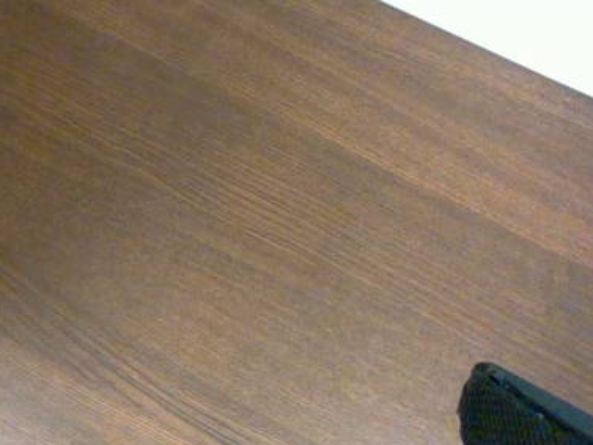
measured depth of the spot at pixel <191, 187>: 17 inches
the spot at pixel <532, 151> depth (from camera): 19 inches
the spot at pixel <313, 239> distance from lens: 18 inches
viewer distance to the spot at pixel <560, 387>: 18 inches
line length the spot at pixel <211, 398> to the spot at pixel <313, 239>: 6 inches
greater camera distance (the spot at pixel <211, 398>, the spot at pixel <578, 80>): the spot at pixel <578, 80>
the spot at pixel <16, 169> depth from viewpoint: 16 inches
